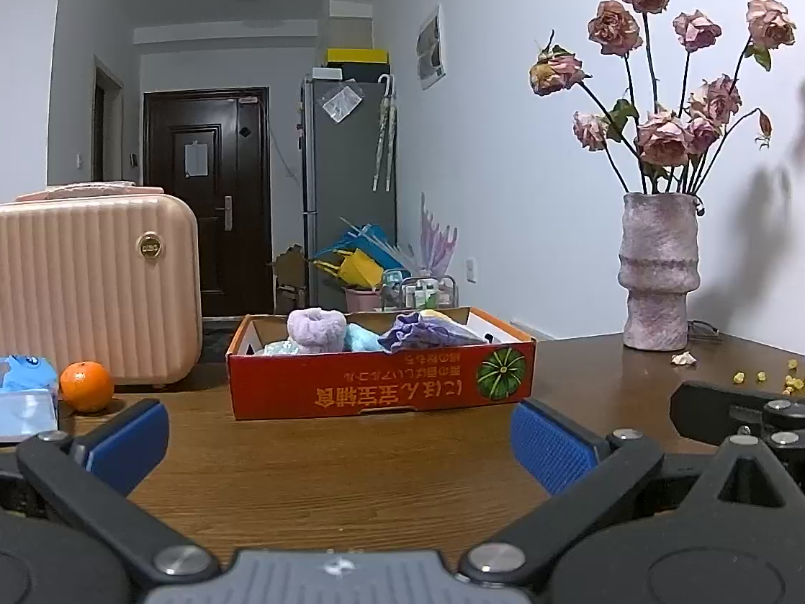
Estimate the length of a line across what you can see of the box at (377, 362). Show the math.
Real size ≈ 32.2 cm
Edge pixels: (228, 368), (534, 357)
Size in the image = √((534 - 228)² + (368 - 357)²) = 306 px
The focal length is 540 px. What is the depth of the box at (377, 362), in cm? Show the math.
Depth = focal length · real size / size in the image = 540 · 32.2 / 306 = 56.8 cm
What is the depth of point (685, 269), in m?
0.68
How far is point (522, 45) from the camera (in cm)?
152.9
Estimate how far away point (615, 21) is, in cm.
56.6
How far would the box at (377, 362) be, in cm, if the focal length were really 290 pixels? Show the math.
Depth = focal length · real size / size in the image = 290 · 32.2 / 306 = 30.5 cm
